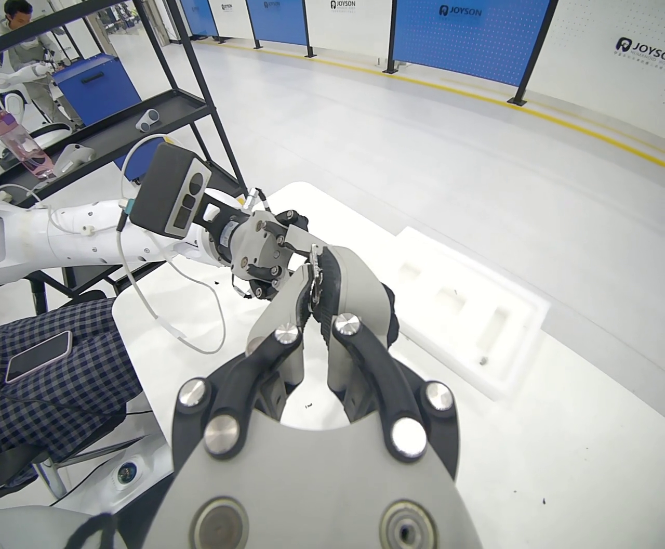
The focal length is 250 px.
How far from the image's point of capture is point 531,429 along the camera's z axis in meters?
0.35

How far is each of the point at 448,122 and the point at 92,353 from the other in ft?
9.34

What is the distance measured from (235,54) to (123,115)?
4.85 meters

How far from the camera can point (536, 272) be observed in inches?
47.51

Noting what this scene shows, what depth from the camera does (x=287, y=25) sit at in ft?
11.95

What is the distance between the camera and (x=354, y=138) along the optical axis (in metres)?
2.18

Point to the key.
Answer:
(316, 273)

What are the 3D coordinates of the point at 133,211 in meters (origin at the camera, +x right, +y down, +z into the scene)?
(-0.141, -0.040, 0.177)

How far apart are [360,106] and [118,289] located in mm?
2684

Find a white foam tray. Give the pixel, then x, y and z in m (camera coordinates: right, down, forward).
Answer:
(468,323), at (0.259, 0.103, 0.431)

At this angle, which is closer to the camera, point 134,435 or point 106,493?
point 106,493

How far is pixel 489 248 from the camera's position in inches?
52.50

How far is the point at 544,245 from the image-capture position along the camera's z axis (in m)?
1.30

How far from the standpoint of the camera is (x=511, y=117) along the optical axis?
7.154 feet

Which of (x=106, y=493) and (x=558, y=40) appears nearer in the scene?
(x=106, y=493)

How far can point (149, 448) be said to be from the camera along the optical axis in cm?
60.9

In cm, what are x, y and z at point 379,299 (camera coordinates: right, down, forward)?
(2.3, 1.4, 10.1)

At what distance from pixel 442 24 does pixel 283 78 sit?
2102 millimetres

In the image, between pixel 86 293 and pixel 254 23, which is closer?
pixel 86 293
